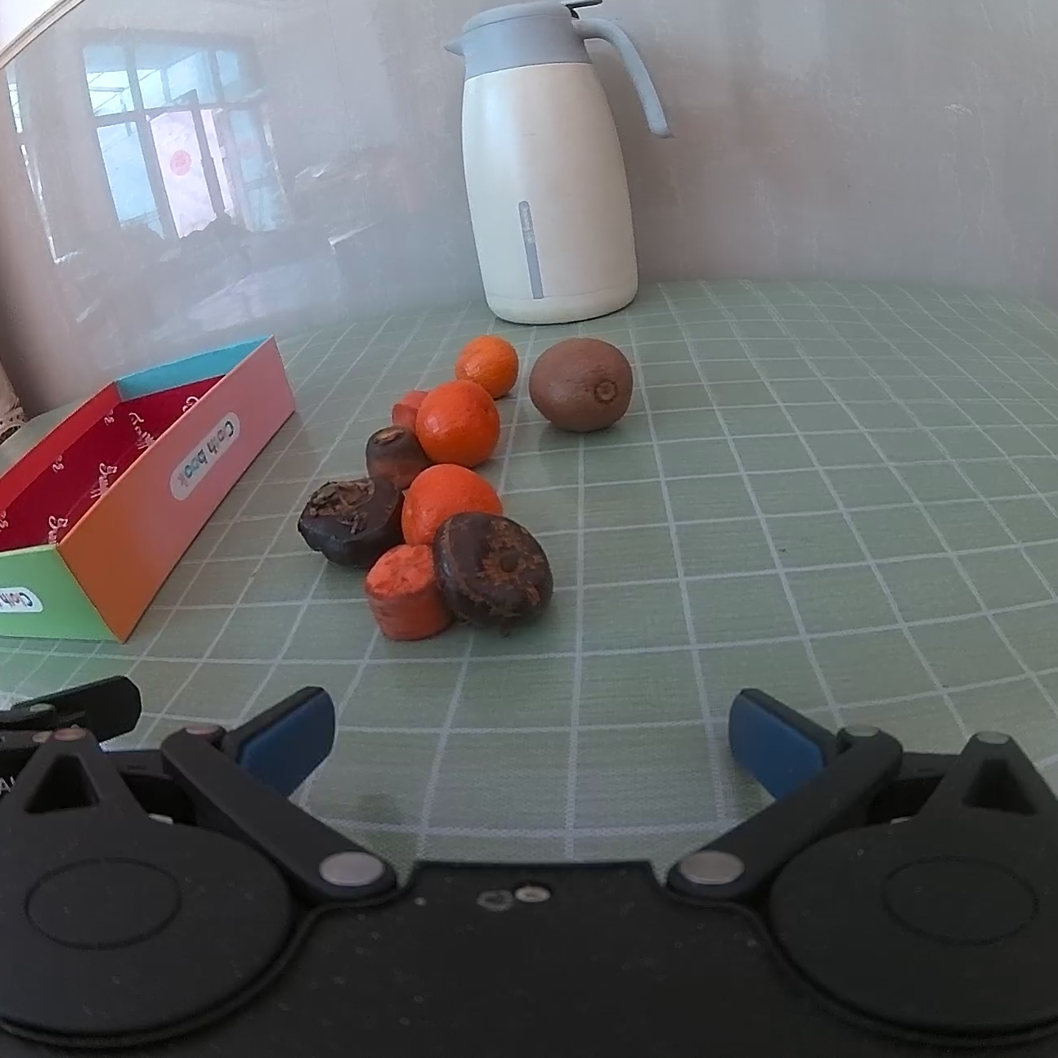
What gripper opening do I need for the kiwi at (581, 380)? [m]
I'd say 0.051 metres.
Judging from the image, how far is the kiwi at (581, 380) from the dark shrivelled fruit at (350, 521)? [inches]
About 4.9 inches.
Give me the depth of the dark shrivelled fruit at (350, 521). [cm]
That's 22.9 centimetres.
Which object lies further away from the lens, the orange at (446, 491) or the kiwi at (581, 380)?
I think the kiwi.
